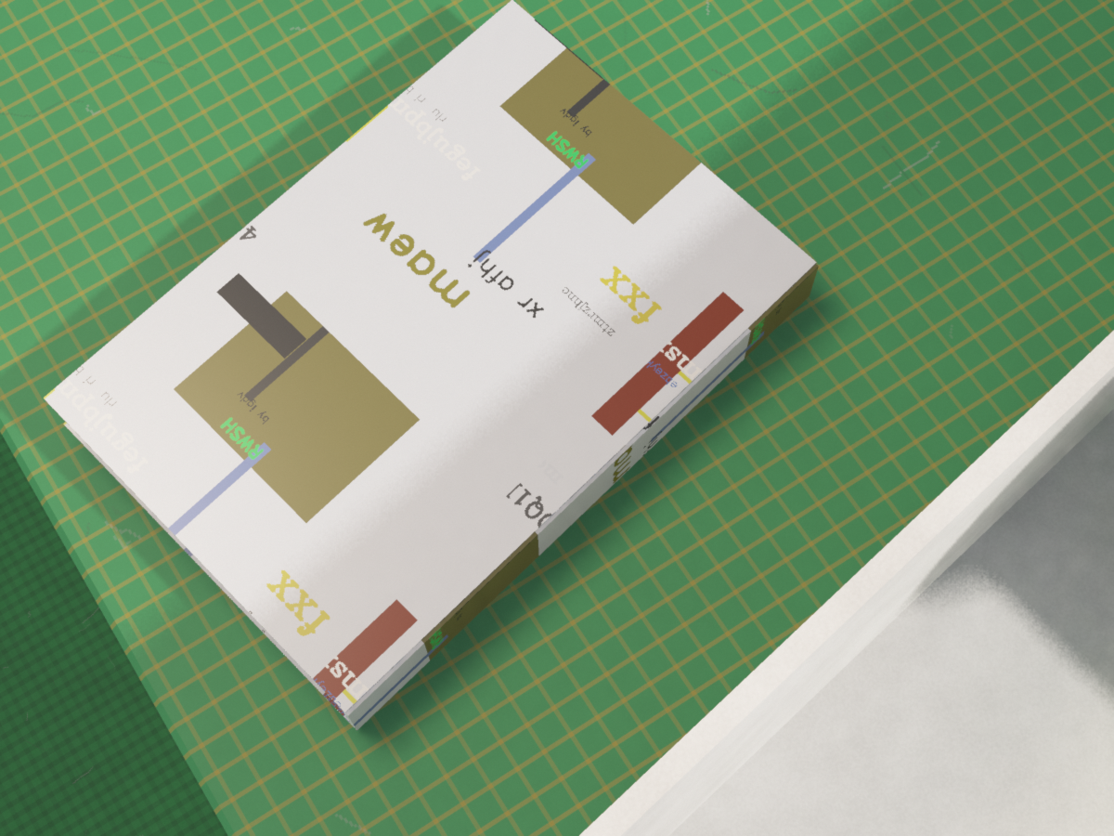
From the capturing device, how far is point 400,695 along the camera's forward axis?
0.475 m

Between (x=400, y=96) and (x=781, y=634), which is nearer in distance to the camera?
(x=781, y=634)

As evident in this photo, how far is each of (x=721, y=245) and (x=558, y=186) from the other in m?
0.049

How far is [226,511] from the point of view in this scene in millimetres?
471

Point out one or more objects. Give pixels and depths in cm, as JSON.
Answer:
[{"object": "book", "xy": [433, 356], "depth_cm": 48.6}]

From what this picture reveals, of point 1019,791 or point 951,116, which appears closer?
point 1019,791

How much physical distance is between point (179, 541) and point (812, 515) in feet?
0.574

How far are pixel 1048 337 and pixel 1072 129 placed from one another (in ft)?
0.227

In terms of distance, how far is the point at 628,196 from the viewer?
502 mm

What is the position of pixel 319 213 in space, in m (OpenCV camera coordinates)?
(-0.067, -0.058, 0.501)

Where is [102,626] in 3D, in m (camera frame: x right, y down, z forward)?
(-0.360, 0.165, 1.404)

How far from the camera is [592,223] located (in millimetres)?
499

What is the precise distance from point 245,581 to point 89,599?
3.271 ft

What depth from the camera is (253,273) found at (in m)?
0.495

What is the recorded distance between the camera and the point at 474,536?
468 millimetres

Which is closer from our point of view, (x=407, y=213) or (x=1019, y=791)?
(x=1019, y=791)

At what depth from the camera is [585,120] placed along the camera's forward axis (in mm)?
511

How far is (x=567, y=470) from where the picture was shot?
1.555 feet
